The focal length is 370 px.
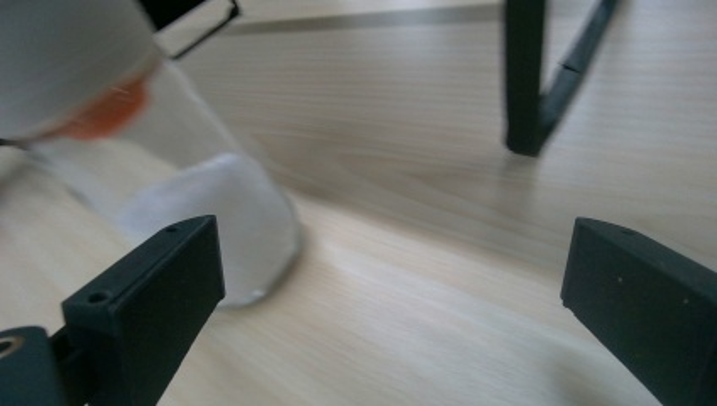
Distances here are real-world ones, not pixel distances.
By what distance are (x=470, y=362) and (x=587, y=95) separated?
0.152 metres

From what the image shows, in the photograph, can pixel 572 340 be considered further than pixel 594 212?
No

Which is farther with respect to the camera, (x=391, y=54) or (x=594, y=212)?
(x=391, y=54)

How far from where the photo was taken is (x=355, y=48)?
0.317 m

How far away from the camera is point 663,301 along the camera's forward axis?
6.6 cm

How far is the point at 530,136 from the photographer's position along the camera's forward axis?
0.163m

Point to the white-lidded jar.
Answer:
(210, 210)

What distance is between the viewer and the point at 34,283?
231 mm

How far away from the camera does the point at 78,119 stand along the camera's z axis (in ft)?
0.326

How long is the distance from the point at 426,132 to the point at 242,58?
0.872 ft

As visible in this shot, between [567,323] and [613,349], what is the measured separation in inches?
1.75

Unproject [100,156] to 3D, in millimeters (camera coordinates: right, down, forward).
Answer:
(-75, -14, 107)

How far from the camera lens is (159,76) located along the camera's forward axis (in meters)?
0.113

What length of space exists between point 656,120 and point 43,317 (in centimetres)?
33.2

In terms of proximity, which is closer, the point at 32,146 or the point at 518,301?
the point at 32,146

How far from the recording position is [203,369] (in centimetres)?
15.1

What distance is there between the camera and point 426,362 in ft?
0.416

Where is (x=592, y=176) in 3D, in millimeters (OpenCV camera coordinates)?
(100, -11, 156)
